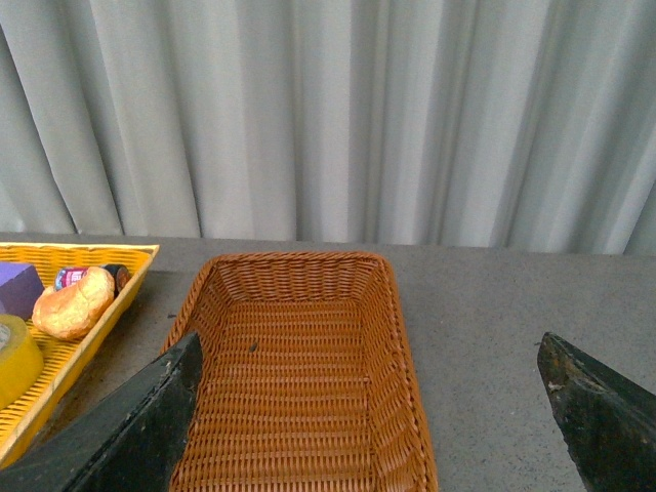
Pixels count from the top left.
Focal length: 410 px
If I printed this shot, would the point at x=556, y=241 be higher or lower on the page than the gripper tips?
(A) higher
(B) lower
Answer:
(A)
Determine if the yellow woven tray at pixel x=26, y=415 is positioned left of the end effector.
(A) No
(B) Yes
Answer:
(B)
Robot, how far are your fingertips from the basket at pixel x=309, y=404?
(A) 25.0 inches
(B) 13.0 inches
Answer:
(B)
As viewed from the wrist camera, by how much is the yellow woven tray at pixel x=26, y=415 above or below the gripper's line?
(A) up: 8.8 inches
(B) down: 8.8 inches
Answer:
(B)
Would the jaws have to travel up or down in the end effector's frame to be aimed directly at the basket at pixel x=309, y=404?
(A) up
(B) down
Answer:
(B)
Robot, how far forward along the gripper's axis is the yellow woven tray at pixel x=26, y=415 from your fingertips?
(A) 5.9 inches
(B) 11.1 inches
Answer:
(A)
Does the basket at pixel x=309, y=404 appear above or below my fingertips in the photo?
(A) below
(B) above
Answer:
(A)
